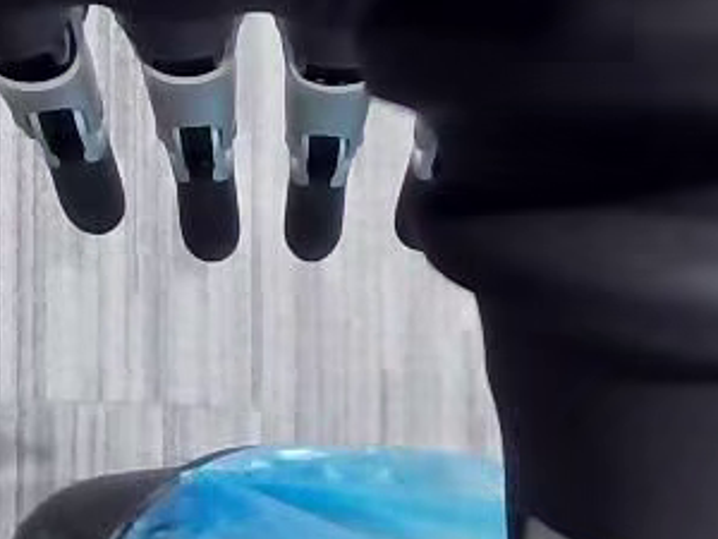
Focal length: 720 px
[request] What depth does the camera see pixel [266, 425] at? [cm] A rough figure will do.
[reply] That's 62 cm.
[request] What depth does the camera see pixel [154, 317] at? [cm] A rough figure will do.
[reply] That's 58 cm.
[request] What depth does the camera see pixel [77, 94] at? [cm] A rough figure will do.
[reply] That's 14 cm.
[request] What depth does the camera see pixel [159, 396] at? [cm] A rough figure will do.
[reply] That's 57 cm.
